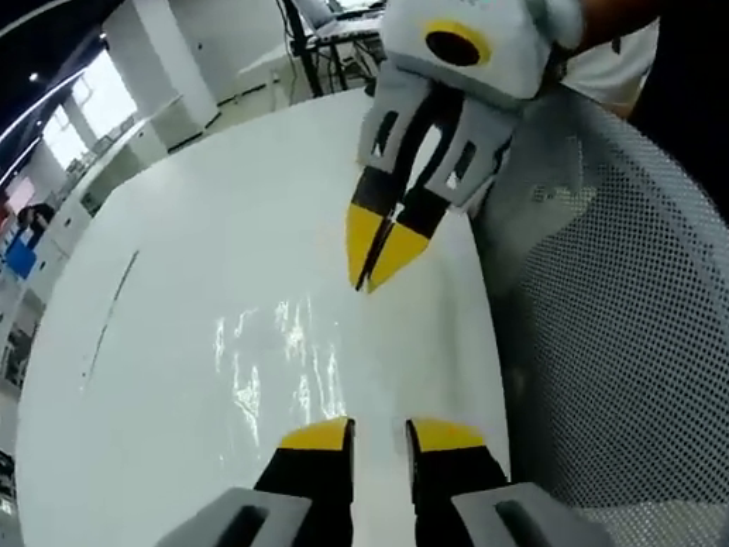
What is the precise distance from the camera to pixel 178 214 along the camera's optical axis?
0.502 meters

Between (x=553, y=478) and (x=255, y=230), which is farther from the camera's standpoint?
(x=255, y=230)

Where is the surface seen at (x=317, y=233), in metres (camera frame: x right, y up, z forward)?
(-0.055, 0.048, 0.350)

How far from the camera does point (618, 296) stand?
140 mm

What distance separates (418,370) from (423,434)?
0.456 ft

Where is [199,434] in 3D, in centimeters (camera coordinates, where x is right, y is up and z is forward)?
(-16.7, -15.9, 23.4)

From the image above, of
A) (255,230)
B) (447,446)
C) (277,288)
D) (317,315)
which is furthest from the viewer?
(255,230)

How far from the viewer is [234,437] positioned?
226 mm

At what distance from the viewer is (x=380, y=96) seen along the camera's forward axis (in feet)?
0.479

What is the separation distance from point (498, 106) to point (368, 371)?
0.211 m

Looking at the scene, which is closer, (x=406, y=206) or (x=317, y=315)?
(x=406, y=206)

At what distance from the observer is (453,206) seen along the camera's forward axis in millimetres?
153

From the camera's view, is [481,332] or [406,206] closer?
[406,206]

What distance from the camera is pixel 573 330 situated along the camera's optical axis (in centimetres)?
17.7

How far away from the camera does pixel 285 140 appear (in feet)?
1.789

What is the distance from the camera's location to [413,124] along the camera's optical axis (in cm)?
15.0

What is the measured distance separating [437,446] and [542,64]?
148mm

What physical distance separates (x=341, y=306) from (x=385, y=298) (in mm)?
42

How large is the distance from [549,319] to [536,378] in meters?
0.049

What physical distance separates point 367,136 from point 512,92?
0.083 meters

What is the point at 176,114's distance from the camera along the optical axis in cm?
312.5

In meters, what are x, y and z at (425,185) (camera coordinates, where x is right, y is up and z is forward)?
(0.032, 0.047, 0.153)

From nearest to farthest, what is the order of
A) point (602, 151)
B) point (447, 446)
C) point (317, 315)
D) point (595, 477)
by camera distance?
point (447, 446) < point (595, 477) < point (602, 151) < point (317, 315)
